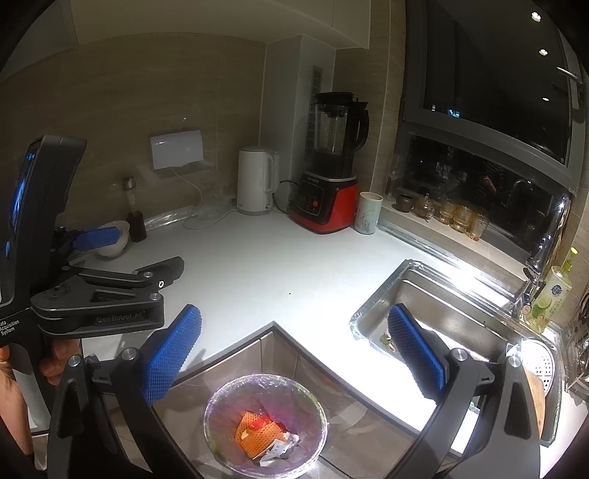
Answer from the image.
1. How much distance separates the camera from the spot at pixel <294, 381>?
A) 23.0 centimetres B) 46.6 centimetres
B) 46.6 centimetres
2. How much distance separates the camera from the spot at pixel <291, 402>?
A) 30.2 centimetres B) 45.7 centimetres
B) 45.7 centimetres
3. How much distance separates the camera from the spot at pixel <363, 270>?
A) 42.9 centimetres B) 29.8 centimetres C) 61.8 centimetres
C) 61.8 centimetres
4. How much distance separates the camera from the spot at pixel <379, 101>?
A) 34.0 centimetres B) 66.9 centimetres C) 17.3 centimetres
B) 66.9 centimetres
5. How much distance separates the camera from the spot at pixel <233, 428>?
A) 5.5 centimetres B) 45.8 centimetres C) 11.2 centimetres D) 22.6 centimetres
B) 45.8 centimetres
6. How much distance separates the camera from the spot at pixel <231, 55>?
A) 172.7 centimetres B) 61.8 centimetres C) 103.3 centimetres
B) 61.8 centimetres
